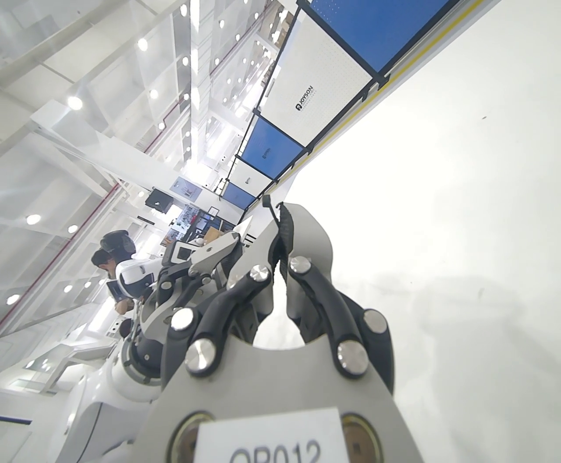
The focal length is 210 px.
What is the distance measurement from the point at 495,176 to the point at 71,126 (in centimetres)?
552.3

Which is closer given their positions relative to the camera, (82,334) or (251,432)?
(251,432)

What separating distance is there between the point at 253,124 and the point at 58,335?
656.5cm

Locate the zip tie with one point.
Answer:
[268,205]

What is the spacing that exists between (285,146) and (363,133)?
3.009m

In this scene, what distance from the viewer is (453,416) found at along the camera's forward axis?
11.7cm

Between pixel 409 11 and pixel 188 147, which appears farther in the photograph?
pixel 188 147

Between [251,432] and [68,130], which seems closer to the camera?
[251,432]

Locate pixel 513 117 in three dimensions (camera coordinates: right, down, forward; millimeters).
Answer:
(205, -92, 175)

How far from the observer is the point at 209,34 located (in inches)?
197.46

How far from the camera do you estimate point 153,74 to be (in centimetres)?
463.8

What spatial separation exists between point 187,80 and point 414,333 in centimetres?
709.0

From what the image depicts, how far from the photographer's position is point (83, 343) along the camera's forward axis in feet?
14.563

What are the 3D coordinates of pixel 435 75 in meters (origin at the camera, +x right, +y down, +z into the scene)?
(0.233, -0.225, 0.303)

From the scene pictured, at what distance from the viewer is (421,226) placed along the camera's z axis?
0.658 feet

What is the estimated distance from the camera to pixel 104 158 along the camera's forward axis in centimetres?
378.0

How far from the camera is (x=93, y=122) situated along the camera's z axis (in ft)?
13.051

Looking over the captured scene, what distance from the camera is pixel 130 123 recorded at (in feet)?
15.424
